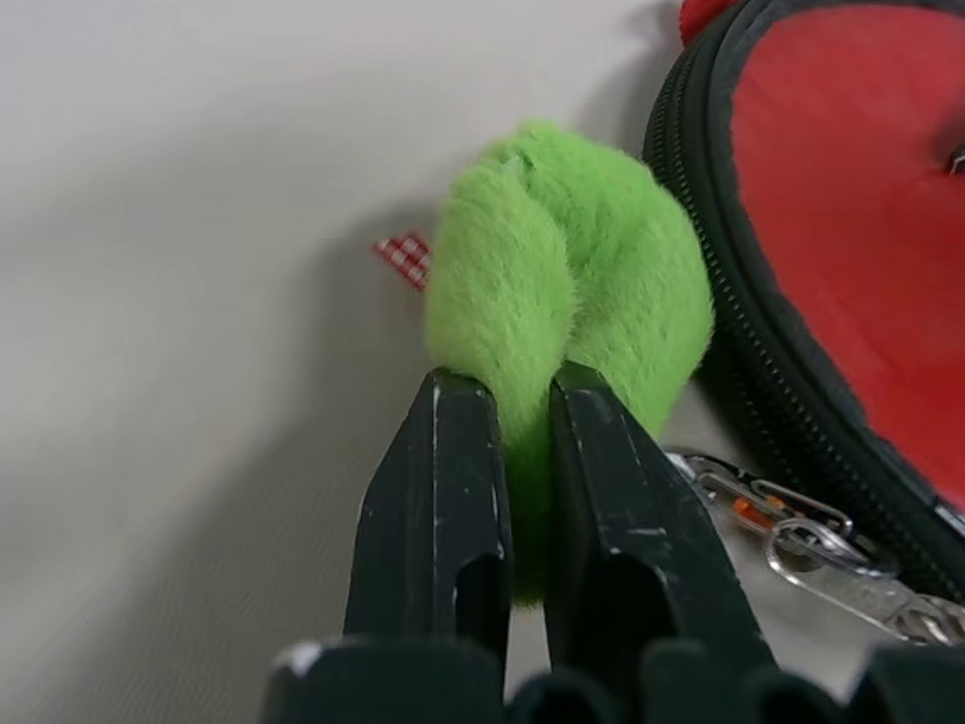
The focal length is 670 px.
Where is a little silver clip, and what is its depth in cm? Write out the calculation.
Location: (814, 547)
Opposite edges: (805, 589), (844, 513)
Apparent span = sqrt((844 - 805)^2 + (589 - 513)^2) = 85 px
True span ≈ 1.3 cm
Distance = focal length * true span / apparent span = 670 * 1.3 / 85 = 10.2 cm
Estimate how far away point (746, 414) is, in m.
0.111
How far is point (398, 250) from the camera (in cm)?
11.9
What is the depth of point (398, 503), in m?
0.065
